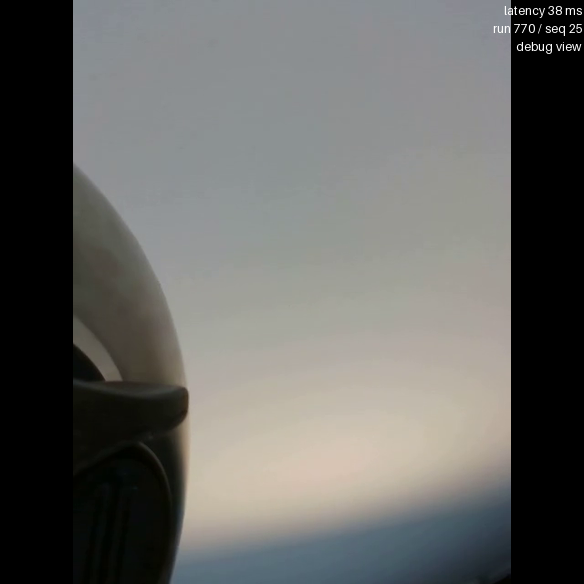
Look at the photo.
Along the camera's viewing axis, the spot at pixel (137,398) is nine centimetres out.
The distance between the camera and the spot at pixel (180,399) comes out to eleven centimetres.
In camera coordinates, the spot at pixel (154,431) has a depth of nine centimetres.
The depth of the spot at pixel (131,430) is nine centimetres.
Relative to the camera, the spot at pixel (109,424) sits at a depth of eight centimetres.
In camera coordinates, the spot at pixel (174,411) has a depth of ten centimetres.
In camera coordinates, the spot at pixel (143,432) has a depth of nine centimetres.
